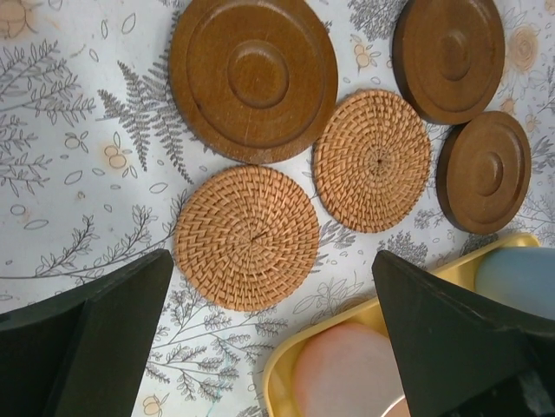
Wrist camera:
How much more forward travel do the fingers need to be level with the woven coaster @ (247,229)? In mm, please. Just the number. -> 52
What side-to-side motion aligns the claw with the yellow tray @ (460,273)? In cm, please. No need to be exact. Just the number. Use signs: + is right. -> 17
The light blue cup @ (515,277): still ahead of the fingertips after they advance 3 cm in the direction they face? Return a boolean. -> True
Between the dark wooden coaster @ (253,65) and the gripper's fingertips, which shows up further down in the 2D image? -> The gripper's fingertips
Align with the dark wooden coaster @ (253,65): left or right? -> left
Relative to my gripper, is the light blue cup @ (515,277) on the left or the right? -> right
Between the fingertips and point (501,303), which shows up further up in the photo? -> The fingertips
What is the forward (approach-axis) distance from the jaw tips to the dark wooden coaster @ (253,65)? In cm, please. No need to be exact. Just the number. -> 12
